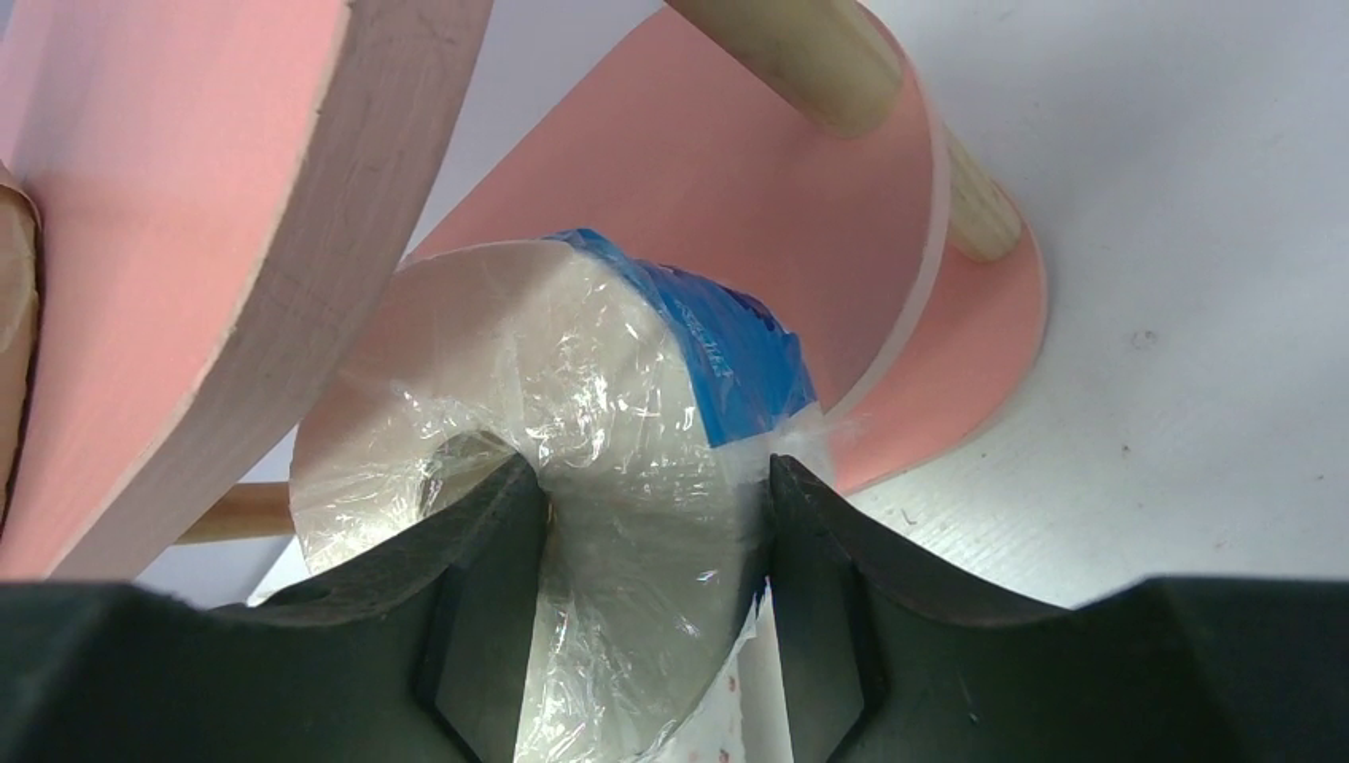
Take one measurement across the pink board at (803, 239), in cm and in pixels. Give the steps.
Actual size ≈ 25.0 cm
Opposite edges: (558, 107), (1031, 362)
Size in pixels = sqrt((1031 - 558)^2 + (362 - 107)^2) = 537 px
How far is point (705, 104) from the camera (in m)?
0.250
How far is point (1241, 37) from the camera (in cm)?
31.1
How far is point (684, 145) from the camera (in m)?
0.254
